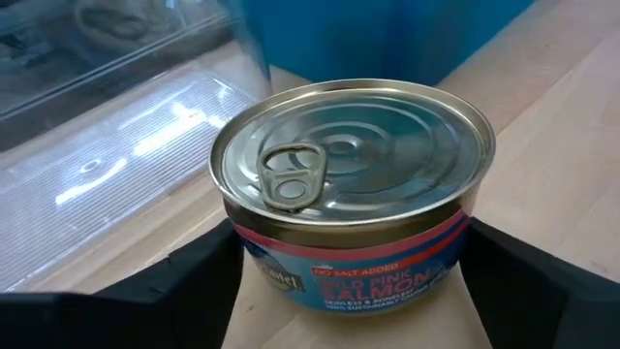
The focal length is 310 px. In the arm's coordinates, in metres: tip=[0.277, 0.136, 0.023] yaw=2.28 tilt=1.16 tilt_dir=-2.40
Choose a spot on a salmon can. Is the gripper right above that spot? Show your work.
Salmon can: pixel (354, 184)
Where the gripper would land: (341, 232)
Offset right in the picture ≈ 0.003 m
Offset up in the picture ≈ -0.004 m
Picture right, in the arm's axes = (cos(yaw), sin(yaw)) = (cos(2.28), sin(2.28)) = (-0.651, 0.759)
Picture up, in the arm's axes = (-sin(yaw), cos(yaw)) = (-0.759, -0.651)
Move = offset right × picture right + offset up × picture up = 0.003 × (-0.651, 0.759) + (-0.004) × (-0.759, -0.651) = (0.001, 0.005) m
Target = tip + move = (0.277, 0.136) + (0.001, 0.005) = (0.278, 0.141) m
Length of the move = √(0.001² + 0.005²) = 0.005 m
Lined up (within 0.02 m)? 0.005 < 0.02, so yes
